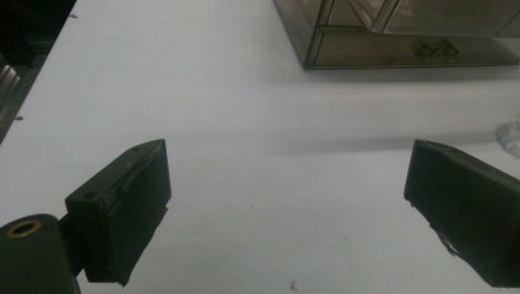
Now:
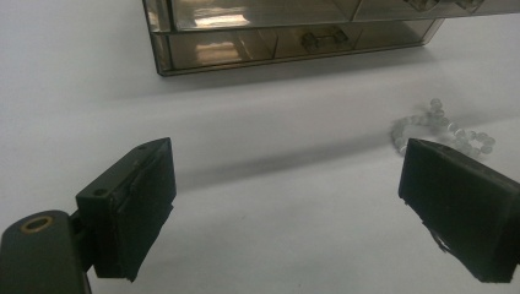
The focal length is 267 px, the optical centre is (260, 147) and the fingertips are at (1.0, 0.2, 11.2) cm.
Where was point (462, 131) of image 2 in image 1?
out of view
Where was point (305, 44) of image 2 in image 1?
[422, 54]
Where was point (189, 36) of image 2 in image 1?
[337, 38]
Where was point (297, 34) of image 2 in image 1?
[414, 46]
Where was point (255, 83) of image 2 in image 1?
[376, 83]
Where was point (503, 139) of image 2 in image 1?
out of view
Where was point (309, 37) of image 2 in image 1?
[425, 49]
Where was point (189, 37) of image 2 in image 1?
[337, 39]
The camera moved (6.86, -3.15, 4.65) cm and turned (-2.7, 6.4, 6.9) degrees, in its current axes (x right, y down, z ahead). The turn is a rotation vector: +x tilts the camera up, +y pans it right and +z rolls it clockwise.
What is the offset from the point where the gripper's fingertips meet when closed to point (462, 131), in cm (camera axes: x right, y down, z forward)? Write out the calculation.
Same point in image 1: out of view, so can't triangulate
Estimated depth: about 16.8 cm
Right of the camera: about 12.9 cm
Down from the camera: about -1.0 cm
From the fingertips = (right, down, depth) - fingertips = (12.9, -1.0, 16.8) - (1.0, 0.2, 11.2) = (11.9, -1.2, 5.6) cm
Would closing now pinch that exact spot? no
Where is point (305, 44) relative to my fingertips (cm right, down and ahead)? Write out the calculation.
Same point in image 1: (422, 54)
Lens distortion: small
Without the rotation = (422, 54) rotated by (2.7, -6.4, -6.9) degrees = (374, 29)
Shift in x = 374 - 305 = 69 px
Pixels from centre = 374 - 260 = 114 px
Depth = (focal length * move right - pixels from centre * move ahead) / shift = (267 * 6.86 - 114 * 4.65) / 69 = (1831.62 - 530.1) / 69 = 1301.52 / 69 = 18.9 cm
Right of the camera = (x - centre x) * depth / focal length = (305 - 260) * 18.9 / 267 = 3.2 cm
Down from the camera = (y - centre y) * depth / focal length = (44 - 147) * 18.9 / 267 = -7.3 cm
From the fingertips = (right, down, depth) - fingertips = (3.2, -7.3, 18.9) - (1.0, 0.2, 11.2) = (2.2, -7.5, 7.7) cm
Would closing now pinch that exact spot? no
